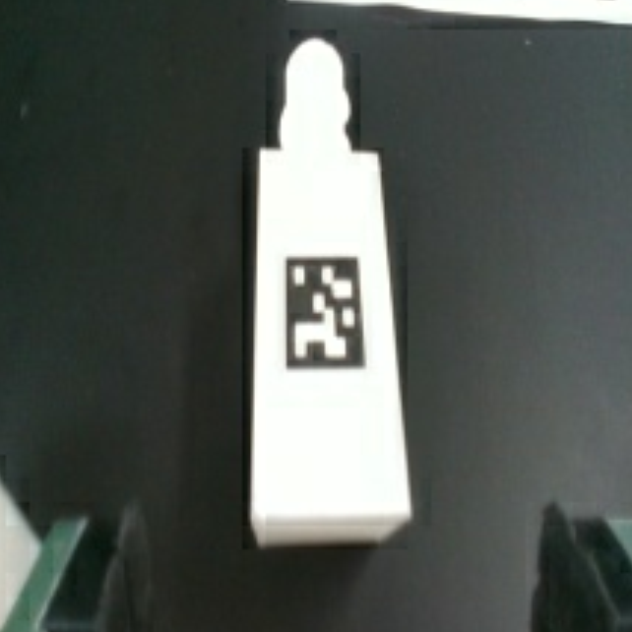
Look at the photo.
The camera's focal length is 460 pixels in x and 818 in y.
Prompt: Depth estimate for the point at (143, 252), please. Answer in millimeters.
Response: The camera is 165 mm from the point at (143, 252).

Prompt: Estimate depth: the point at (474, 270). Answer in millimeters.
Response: Approximately 171 mm.

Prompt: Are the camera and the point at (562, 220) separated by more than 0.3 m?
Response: No

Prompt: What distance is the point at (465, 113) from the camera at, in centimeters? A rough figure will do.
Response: 20 cm or so.

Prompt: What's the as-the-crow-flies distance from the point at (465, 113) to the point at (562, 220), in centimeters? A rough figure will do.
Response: About 5 cm apart.

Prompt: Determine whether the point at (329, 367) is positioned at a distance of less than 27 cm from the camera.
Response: Yes

